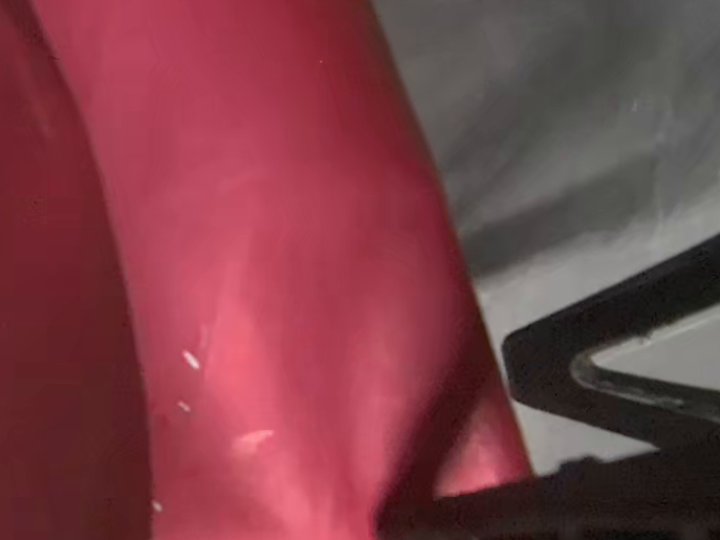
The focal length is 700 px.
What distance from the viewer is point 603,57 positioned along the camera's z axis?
223 mm

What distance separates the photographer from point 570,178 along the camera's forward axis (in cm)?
22.4

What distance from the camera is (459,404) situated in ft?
0.44

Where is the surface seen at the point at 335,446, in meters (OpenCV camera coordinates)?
(-0.005, 0.028, 0.127)

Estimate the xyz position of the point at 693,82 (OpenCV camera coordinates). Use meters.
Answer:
(0.078, -0.044, 0.234)

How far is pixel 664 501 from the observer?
0.10 metres

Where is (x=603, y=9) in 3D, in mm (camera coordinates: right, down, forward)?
(55, -61, 222)

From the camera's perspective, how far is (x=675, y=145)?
0.23m

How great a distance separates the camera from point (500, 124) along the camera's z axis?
0.704 ft

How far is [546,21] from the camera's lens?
21.6cm

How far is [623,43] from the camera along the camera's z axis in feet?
0.74

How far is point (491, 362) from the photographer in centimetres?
13.7
